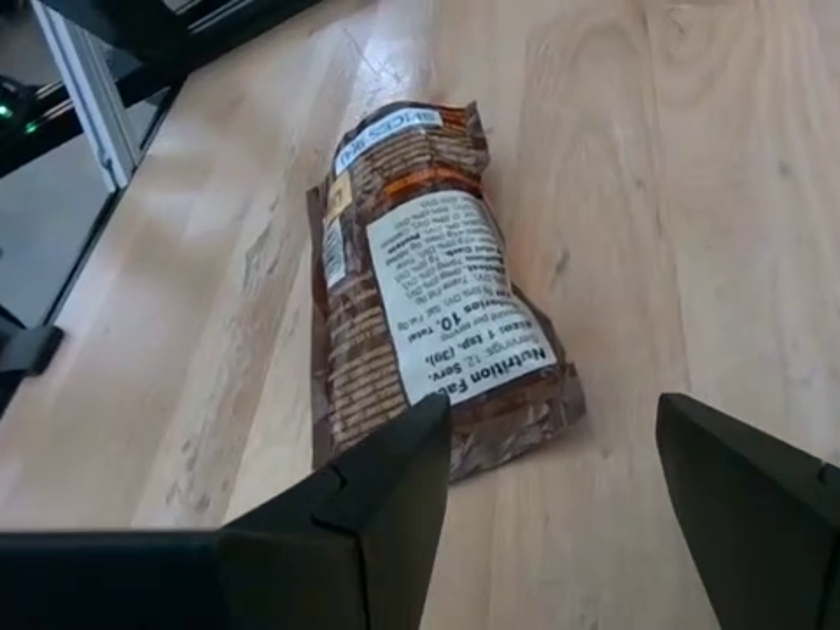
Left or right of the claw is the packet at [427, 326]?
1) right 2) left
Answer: 2
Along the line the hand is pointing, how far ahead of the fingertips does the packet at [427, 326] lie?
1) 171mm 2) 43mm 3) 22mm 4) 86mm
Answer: 2
